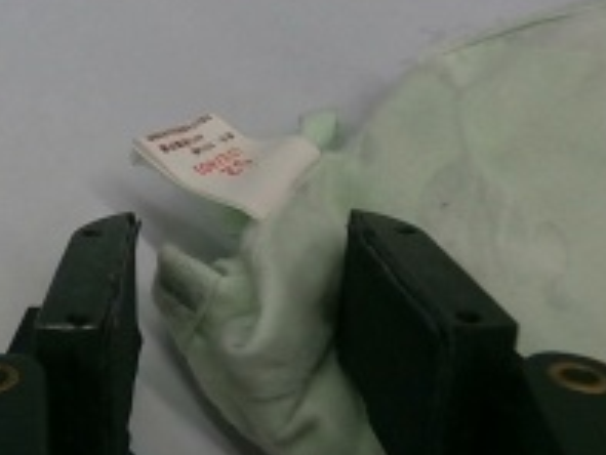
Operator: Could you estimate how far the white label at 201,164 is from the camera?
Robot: 9.5 cm
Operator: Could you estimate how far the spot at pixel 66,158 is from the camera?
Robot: 12.6 cm
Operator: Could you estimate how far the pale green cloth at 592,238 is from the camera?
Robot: 11.1 cm
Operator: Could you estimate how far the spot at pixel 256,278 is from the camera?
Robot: 8.8 cm
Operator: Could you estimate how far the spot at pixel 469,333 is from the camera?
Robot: 7.0 cm
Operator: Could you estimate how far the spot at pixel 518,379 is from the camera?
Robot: 7.0 cm
